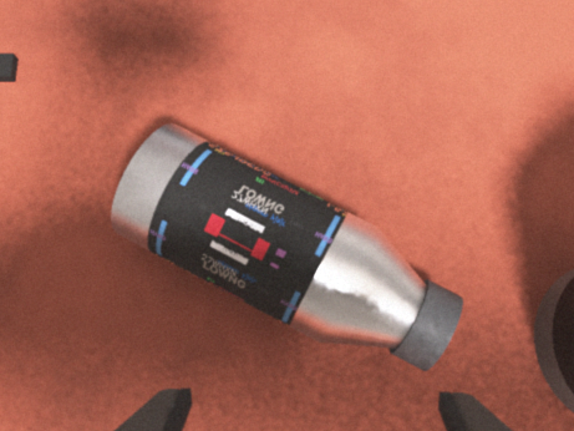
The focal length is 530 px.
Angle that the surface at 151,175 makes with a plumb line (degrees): 84
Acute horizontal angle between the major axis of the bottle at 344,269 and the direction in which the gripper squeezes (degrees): 27
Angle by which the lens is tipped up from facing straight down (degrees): 15
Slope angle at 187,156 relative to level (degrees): 25
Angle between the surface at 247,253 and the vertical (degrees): 63
